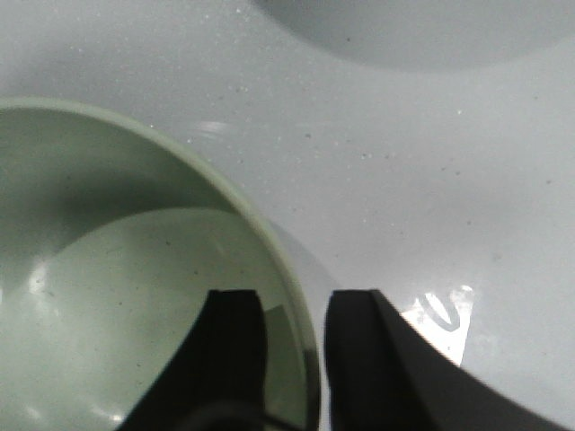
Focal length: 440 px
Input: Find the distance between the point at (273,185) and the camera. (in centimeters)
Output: ~15.6 centimeters
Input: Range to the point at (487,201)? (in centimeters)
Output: ~14.9 centimeters
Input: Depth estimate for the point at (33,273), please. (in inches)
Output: ~6.5 inches
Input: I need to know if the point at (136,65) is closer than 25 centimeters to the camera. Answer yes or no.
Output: yes
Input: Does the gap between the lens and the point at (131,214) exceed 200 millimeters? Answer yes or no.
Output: no
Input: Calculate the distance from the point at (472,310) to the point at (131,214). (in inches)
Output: ~4.9 inches
